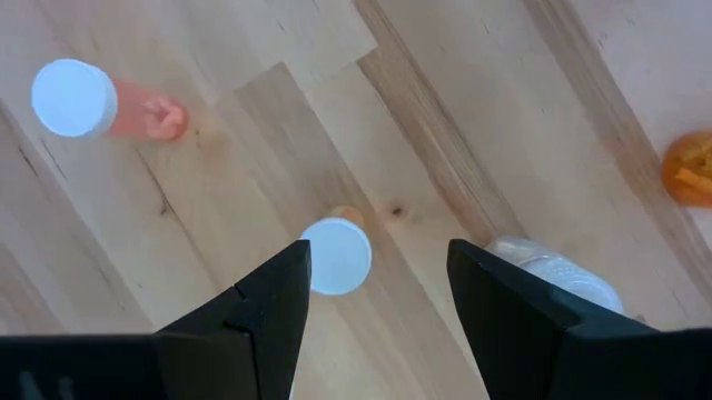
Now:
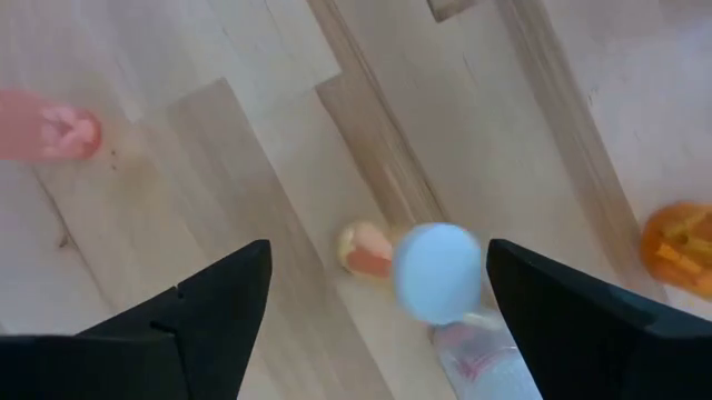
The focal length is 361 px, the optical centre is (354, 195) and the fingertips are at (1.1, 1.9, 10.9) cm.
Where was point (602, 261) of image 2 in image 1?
[625, 191]
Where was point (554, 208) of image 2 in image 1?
[576, 147]
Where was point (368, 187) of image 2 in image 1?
[410, 144]
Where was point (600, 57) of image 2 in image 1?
[607, 6]
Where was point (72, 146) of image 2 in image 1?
[168, 127]
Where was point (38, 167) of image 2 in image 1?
[139, 147]
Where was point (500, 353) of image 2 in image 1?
[545, 259]
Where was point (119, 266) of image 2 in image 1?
[208, 226]
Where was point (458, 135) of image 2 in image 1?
[485, 91]
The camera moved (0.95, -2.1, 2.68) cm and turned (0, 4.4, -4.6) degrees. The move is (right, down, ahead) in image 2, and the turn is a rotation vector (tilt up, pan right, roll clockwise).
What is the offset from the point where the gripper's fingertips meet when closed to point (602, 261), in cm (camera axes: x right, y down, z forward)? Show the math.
Same point in image 1: (625, 191)
Lens distortion: small
Corrected for the turn = (625, 191) rotated by (0, -4.4, 4.6) degrees = (583, 211)
Parallax in y = 211 - 261 = -50 px
Pixels from centre = 211 - 195 = 16 px
Depth = (focal length * move down - pixels from centre * move ahead) / parallax = (361 * (-2.1) - 16 * 2.68) / (-50) = (-758.1 - 42.88) / (-50) = -800.98 / (-50) = 16.0 cm
Right of the camera ≈ 11.2 cm
Down from the camera ≈ 3.0 cm
Offset = (right, down, depth) - fingertips = (11.2, 3.0, 16.0) - (1.1, 1.9, 10.9) = (10.1, 1.1, 5.1) cm
Is that point where the fingertips would close? no
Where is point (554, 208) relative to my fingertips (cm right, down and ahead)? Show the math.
Same point in image 1: (576, 147)
Lens distortion: small
Corrected for the turn = (576, 147) rotated by (0, -4.4, 4.6) degrees = (542, 165)
Parallax in y = 165 - 208 = -43 px
Pixels from centre = 165 - 195 = -30 px
Depth = (focal length * move down - pixels from centre * move ahead) / parallax = (361 * (-2.1) - (-30) * 2.68) / (-43) = (-758.1 - (-80.4)) / (-43) = -677.7 / (-43) = 15.8 cm
Right of the camera = (x - centre x) * depth / focal length = (554 - 354) * 15.8 / 361 = 8.8 cm
Down from the camera = (y - centre y) * depth / focal length = (208 - 195) * 15.8 / 361 = 0.6 cm
Offset = (right, down, depth) - fingertips = (8.8, 0.6, 15.8) - (1.1, 1.9, 10.9) = (7.7, -1.3, 4.9) cm
Is that point where the fingertips would close? no
